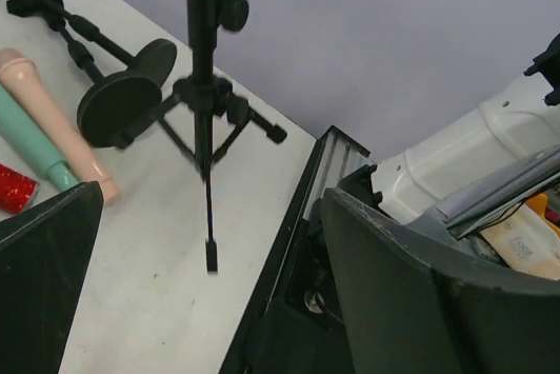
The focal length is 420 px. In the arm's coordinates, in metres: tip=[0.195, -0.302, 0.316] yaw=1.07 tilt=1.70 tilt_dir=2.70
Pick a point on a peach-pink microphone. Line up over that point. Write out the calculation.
Peach-pink microphone: at (53, 126)
Spot straight below the gripper: below the image
Error right in the image ≈ -0.091 m
Error up in the image ≈ 0.264 m
Image right, in the arm's axes = (cos(yaw), sin(yaw)) = (cos(1.07), sin(1.07)) = (0.480, 0.877)
Image up, in the arm's axes = (-sin(yaw), cos(yaw)) = (-0.877, 0.480)
Move = error right × image right + error up × image up = -0.091 × (0.480, 0.877) + 0.264 × (-0.877, 0.480) = (-0.275, 0.047) m
New position = tip + move = (0.195, -0.302) + (-0.275, 0.047) = (-0.080, -0.255) m
Distance to move = √((-0.275)² + 0.047²) = 0.279 m
Lined up to begin with (within 0.02 m)? 0.279 ≥ 0.02, so no
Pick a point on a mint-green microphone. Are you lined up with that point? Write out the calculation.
Mint-green microphone: at (4, 111)
Spot straight below the gripper: below the image
Error right in the image ≈ -0.144 m
Error up in the image ≈ 0.262 m
Image right, in the arm's axes = (cos(yaw), sin(yaw)) = (cos(1.07), sin(1.07)) = (0.480, 0.877)
Image up, in the arm's axes = (-sin(yaw), cos(yaw)) = (-0.877, 0.480)
Move = error right × image right + error up × image up = -0.144 × (0.480, 0.877) + 0.262 × (-0.877, 0.480) = (-0.299, -0.001) m
New position = tip + move = (0.195, -0.302) + (-0.299, -0.001) = (-0.104, -0.303) m
Distance to move = √((-0.299)² + (-0.001)²) = 0.299 m
Lined up (within 0.02 m)? 0.299 ≥ 0.02, so no
